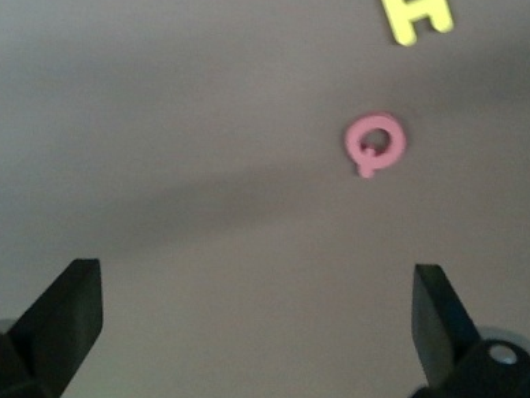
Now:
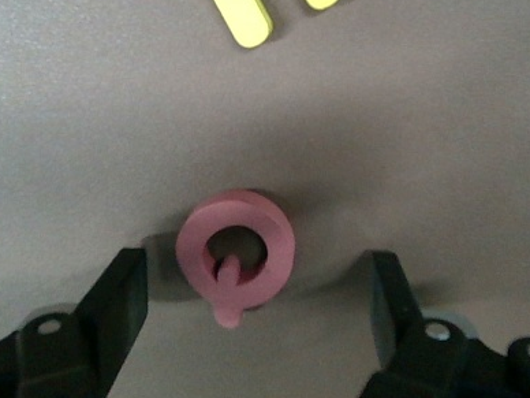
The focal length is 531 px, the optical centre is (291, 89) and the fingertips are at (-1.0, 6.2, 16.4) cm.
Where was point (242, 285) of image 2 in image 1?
[375, 157]
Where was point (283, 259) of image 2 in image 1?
[400, 147]
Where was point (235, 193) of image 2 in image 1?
[381, 113]
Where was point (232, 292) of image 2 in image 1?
[370, 160]
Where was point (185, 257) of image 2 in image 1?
[348, 140]
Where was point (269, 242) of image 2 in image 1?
[394, 139]
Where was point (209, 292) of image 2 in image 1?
[358, 158]
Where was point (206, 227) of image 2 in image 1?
[362, 127]
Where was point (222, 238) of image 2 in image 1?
[369, 133]
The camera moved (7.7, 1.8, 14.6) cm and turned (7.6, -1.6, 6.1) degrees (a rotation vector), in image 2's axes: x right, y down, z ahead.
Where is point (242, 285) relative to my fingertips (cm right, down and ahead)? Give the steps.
In image 1: (375, 157)
Lens distortion: small
Without the rotation = (375, 157) rotated by (-7.6, 1.6, -6.1) degrees = (403, 220)
Disparity in x = 403 − 242 = 161 px
Pixels from centre = 403 − 291 = 112 px
Depth = (focal length × move right − pixels from centre × move ahead) ÷ disparity = (531 × 7.7 − 112 × 14.6) ÷ 161 = (4088.7 − 1635.2) ÷ 161 = 2453.5 ÷ 161 = 15.2 cm
Right of the camera = (x − centre x) × depth ÷ focal length = (242 − 291) × 15.2 ÷ 531 = -1.4 cm
Down from the camera = (y − centre y) × depth ÷ focal length = (285 − 89) × 15.2 ÷ 531 = 5.6 cm
Offset = (right, down, depth) − fingertips = (-1.4, 5.6, 15.2) − (-1.0, 6.2, 16.4) = (-0.4, -0.6, -1.2) cm
Between the fingers? yes
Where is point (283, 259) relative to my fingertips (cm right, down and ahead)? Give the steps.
In image 1: (400, 147)
Lens distortion: small
Without the rotation = (400, 147) rotated by (-7.6, 1.6, -6.1) degrees = (428, 207)
Disparity in x = 428 − 283 = 145 px
Pixels from centre = 428 − 291 = 137 px
Depth = (focal length × move right − pixels from centre × move ahead) ÷ disparity = (531 × 7.7 − 137 × 14.6) ÷ 145 = (4088.7 − 2000.2) ÷ 145 = 2088.5 ÷ 145 = 14.4 cm
Right of the camera = (x − centre x) × depth ÷ focal length = (283 − 291) × 14.4 ÷ 531 = -0.2 cm
Down from the camera = (y − centre y) × depth ÷ focal length = (259 − 89) × 14.4 ÷ 531 = 4.6 cm
Offset = (right, down, depth) − fingertips = (-0.2, 4.6, 14.4) − (-1.0, 6.2, 16.4) = (0.8, -1.6, -2.0) cm
Between the fingers? maybe
